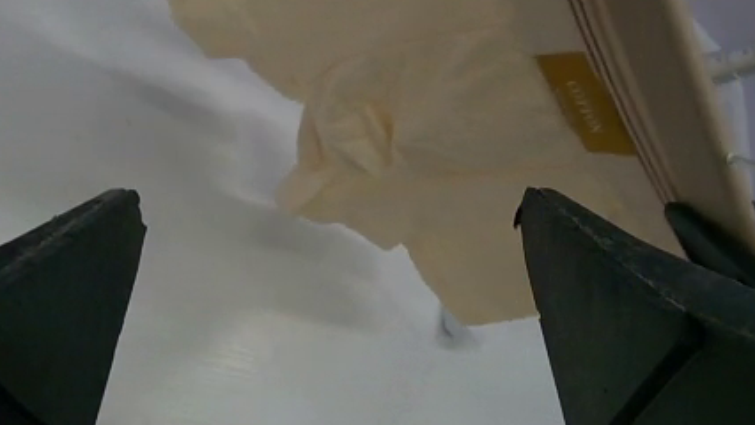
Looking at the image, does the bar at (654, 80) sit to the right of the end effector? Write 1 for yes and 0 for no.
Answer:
1
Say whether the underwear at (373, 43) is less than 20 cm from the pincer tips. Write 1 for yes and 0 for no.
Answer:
1
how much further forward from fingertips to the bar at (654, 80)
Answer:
7.6 cm
